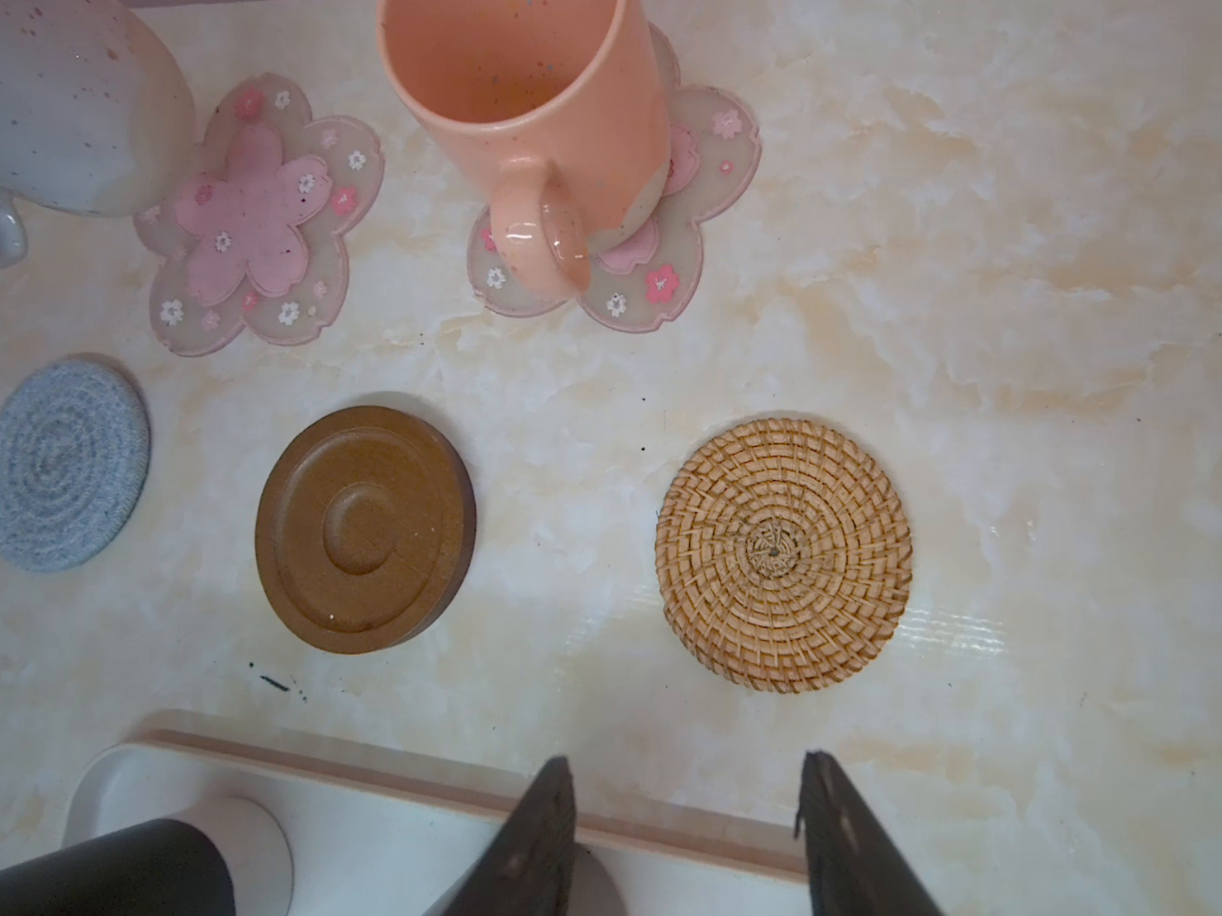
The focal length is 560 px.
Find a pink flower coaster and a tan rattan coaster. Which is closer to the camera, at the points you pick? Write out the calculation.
Pink flower coaster: at (245, 232), depth ≈ 30.6 cm
Tan rattan coaster: at (780, 524), depth ≈ 23.7 cm
Compare the depths: 23.7 < 30.6
Answer: tan rattan coaster
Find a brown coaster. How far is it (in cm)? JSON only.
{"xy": [367, 500], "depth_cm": 26.8}
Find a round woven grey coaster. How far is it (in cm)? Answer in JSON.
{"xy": [64, 462], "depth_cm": 29.9}
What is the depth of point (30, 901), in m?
0.177
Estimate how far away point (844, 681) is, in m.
0.229
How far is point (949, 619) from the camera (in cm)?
22.6
